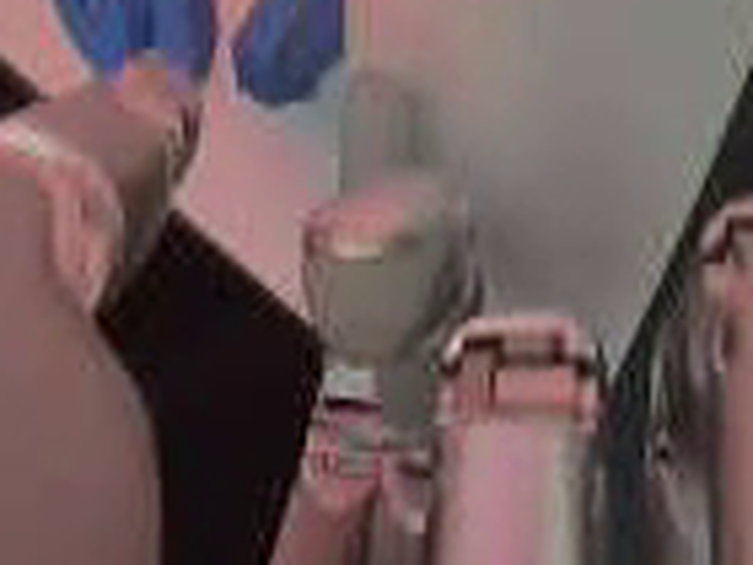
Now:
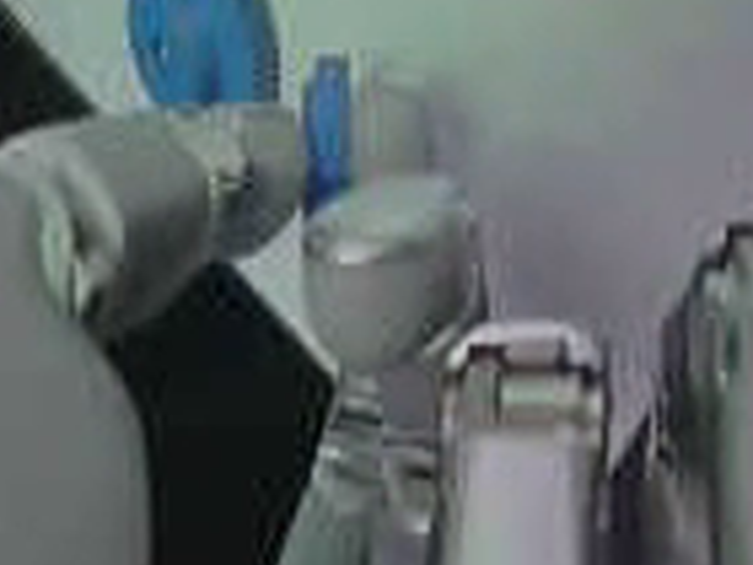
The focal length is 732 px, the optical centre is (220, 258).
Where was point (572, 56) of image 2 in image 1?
out of view
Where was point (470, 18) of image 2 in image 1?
out of view
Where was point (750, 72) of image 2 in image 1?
out of view
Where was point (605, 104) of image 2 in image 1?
out of view
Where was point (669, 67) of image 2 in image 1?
out of view
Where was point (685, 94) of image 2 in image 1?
out of view
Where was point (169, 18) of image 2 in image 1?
out of view
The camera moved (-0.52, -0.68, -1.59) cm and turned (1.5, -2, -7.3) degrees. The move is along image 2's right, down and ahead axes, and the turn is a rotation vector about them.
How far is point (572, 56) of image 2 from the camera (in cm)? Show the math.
In image 1: out of view, so can't triangulate
Estimated depth ≈ 11.9 cm
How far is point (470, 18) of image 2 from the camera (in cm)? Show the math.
In image 1: out of view, so can't triangulate
Estimated depth ≈ 13.5 cm
